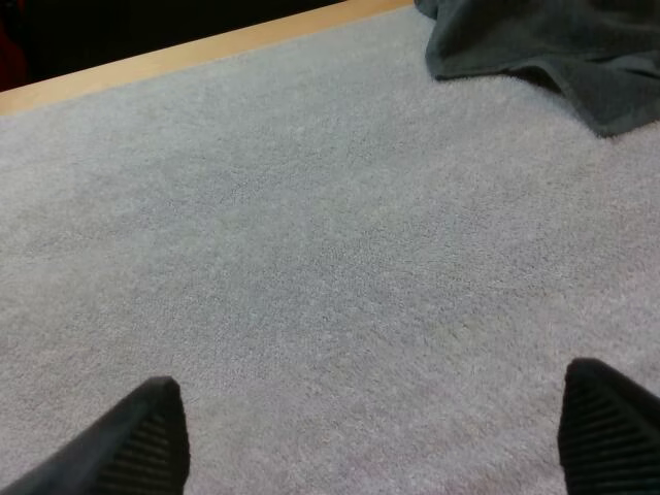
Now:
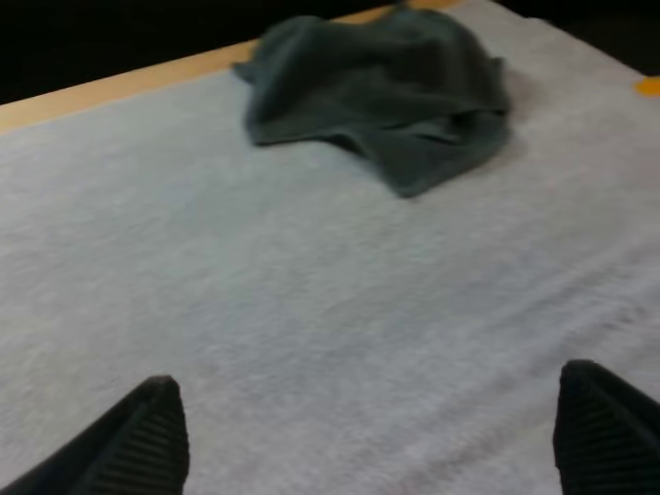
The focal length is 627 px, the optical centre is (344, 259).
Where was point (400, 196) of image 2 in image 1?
[599, 135]
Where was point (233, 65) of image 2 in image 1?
[416, 1]
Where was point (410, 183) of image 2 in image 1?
[612, 121]
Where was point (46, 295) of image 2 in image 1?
[229, 212]
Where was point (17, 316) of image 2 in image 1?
[202, 228]
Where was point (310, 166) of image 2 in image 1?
[496, 101]
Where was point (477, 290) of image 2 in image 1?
out of view
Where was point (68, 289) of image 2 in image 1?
[249, 208]
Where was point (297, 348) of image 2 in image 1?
[475, 283]
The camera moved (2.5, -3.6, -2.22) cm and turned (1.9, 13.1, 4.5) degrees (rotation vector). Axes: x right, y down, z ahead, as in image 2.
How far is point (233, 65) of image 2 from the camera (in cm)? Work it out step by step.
Match in image 1: (416, 1)
Lens distortion: small
Corrected for the turn = (416, 1) rotated by (-1.9, -13.1, -4.5) degrees = (253, 25)
Disparity in y = 25 − 65 = -40 px
Pixels from centre = 25 − 259 = -234 px
Depth = (focal length × move down − pixels from centre × move ahead) ÷ disparity = (627 × (-3.6) − (-234) × (-2.22)) ÷ (-40) = (-2257.2 − 519.48) ÷ (-40) = -2776.68 ÷ (-40) = 69.4 cm
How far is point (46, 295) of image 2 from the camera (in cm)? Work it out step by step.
Match in image 1: (229, 212)
Lens distortion: small
Corrected for the turn = (229, 212) rotated by (-1.9, -13.1, -4.5) degrees = (69, 246)
Disparity in y = 246 − 295 = -49 px
Pixels from centre = 246 − 259 = -13 px
Depth = (focal length × move down − pixels from centre × move ahead) ÷ disparity = (627 × (-3.6) − (-13) × (-2.22)) ÷ (-49) = (-2257.2 − 28.86) ÷ (-49) = -2286.06 ÷ (-49) = 46.7 cm
